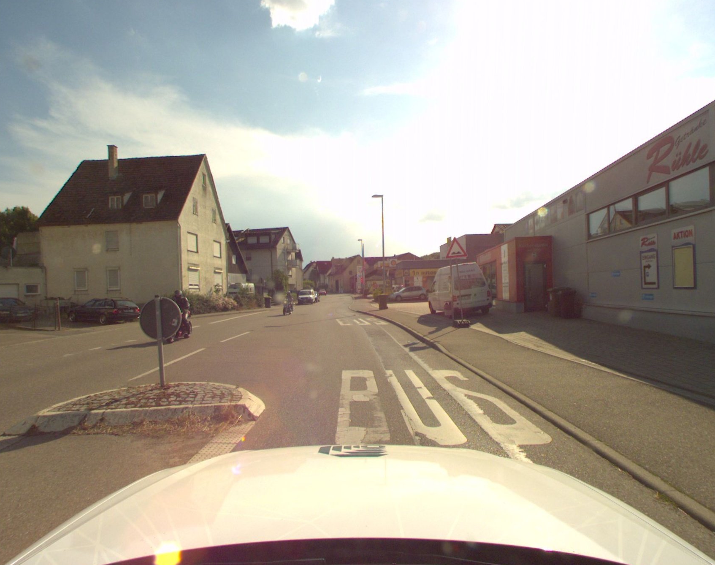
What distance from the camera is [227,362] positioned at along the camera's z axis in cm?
891

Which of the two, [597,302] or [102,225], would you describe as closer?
[597,302]

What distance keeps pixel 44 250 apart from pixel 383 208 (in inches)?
960

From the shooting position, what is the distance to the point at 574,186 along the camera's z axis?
14937mm

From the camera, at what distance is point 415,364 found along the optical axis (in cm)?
848

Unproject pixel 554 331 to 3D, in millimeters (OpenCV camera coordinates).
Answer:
(5583, 1391, 11788)

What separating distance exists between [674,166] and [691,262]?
87.1 inches

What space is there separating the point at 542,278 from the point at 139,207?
87.9 ft

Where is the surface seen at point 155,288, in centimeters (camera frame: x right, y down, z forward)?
(-1433, 44, 2846)

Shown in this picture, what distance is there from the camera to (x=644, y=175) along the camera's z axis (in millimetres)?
10622

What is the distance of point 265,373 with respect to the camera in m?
7.61

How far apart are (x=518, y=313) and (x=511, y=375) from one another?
35.4 feet

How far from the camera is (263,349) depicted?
11.0 meters

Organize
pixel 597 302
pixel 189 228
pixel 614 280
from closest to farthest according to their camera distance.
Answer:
pixel 614 280
pixel 597 302
pixel 189 228

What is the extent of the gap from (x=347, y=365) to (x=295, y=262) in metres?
63.8

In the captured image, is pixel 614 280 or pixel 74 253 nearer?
pixel 614 280

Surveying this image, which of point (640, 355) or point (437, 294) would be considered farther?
point (437, 294)

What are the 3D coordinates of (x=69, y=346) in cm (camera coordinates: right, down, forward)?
(-866, 191, 1199)

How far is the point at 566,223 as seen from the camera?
52.1 feet

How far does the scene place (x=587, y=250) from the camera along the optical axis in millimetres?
14040

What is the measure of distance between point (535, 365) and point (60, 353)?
1154 cm

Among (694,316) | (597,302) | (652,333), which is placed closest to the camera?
(694,316)

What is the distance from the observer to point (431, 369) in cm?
795
